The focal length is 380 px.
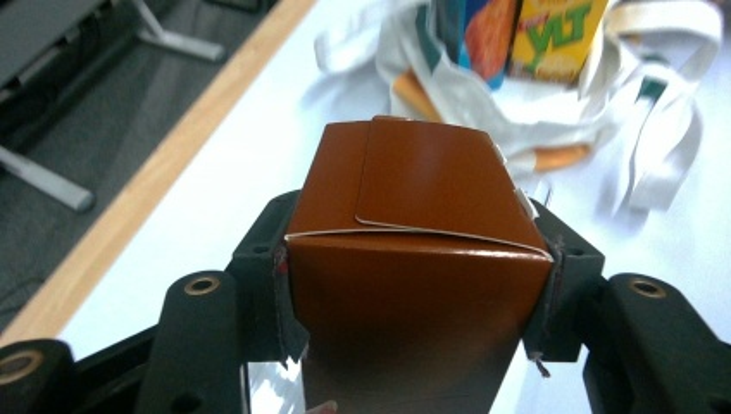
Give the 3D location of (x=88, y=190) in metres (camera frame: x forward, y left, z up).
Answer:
(1.229, 0.916, 0.056)

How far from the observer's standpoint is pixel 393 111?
13.90 inches

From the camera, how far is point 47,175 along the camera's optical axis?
128.7 cm

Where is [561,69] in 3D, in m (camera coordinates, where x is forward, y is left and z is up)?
(0.353, -0.185, 0.131)

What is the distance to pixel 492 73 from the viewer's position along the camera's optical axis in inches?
13.96

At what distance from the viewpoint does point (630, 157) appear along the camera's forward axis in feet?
1.047

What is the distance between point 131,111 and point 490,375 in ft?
5.555

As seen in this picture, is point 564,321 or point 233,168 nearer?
point 564,321

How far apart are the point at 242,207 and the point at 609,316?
0.336m

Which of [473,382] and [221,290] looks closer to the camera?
[221,290]

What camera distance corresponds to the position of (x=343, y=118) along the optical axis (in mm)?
396

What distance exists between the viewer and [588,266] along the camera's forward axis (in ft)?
0.243

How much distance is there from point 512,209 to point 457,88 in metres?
0.204

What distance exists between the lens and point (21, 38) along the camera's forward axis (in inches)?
52.25

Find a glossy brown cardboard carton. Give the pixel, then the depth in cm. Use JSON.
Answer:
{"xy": [418, 250], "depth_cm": 7.3}

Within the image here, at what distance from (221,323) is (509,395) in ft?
0.811

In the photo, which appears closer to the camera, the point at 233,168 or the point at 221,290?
the point at 221,290

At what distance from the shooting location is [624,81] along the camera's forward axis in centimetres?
30.2
